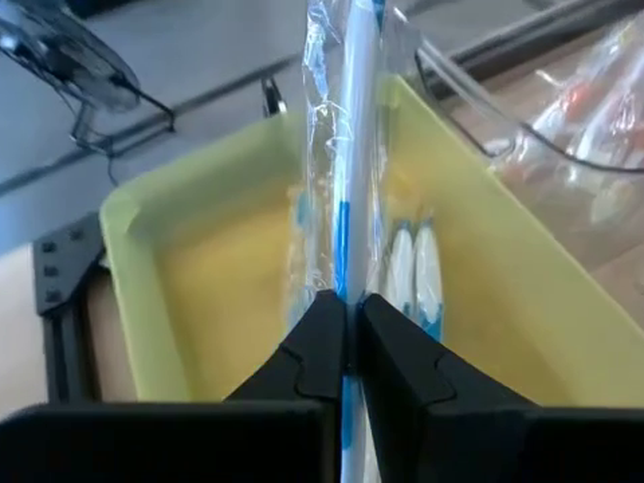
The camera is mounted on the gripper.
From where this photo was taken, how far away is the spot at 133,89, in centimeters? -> about 148 cm
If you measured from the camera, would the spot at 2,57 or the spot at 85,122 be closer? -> the spot at 85,122
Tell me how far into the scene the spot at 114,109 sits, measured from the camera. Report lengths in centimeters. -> about 152 cm
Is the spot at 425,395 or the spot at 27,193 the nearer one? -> the spot at 425,395
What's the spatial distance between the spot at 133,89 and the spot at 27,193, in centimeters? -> about 63 cm
